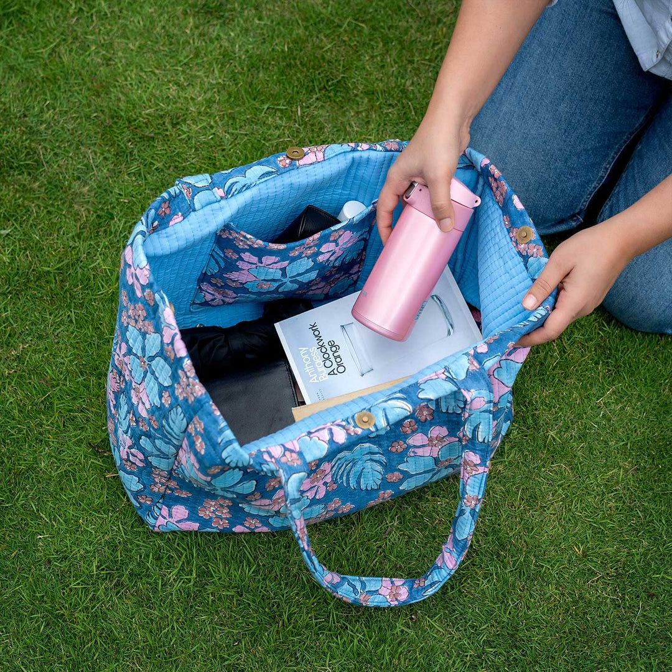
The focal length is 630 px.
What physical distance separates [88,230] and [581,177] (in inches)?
40.9

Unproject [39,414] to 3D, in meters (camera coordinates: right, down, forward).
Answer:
(-0.57, 0.15, 1.21)

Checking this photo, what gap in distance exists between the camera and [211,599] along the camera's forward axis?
1142 mm

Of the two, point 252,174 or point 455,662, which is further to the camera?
point 455,662

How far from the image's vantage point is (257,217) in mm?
999

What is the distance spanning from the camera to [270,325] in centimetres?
113

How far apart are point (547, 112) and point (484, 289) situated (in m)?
0.50

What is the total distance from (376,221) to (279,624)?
733mm

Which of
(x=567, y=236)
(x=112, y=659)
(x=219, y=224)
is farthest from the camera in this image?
(x=567, y=236)

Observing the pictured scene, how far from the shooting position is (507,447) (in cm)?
126

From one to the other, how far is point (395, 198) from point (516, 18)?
328mm

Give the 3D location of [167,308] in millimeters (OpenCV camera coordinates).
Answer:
(-213, -35, 795)

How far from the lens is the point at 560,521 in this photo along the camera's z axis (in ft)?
4.03

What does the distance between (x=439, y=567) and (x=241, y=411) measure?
1.32 feet

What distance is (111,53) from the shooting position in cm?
145

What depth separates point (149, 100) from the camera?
143 cm

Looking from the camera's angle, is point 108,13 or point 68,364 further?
point 108,13

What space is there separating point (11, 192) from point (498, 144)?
40.8 inches

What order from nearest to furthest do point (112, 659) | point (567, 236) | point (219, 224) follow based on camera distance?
point (219, 224) → point (112, 659) → point (567, 236)

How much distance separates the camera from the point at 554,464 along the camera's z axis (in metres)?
1.26

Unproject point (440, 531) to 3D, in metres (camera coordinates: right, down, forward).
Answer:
(0.20, 0.37, 1.21)

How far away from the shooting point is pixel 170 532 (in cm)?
116

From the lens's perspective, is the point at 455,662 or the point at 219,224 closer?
the point at 219,224
